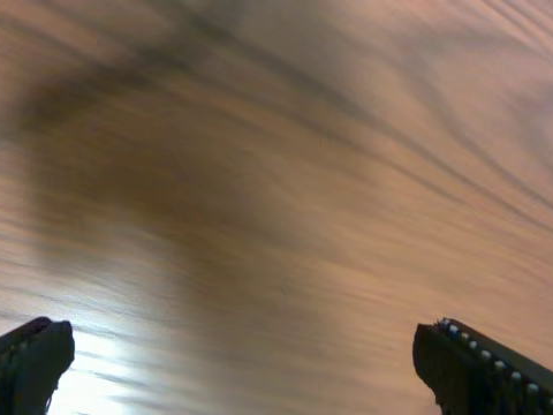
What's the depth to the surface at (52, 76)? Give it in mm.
143

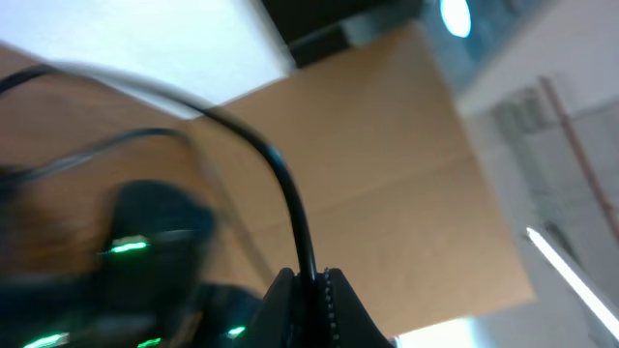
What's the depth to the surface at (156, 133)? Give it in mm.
821

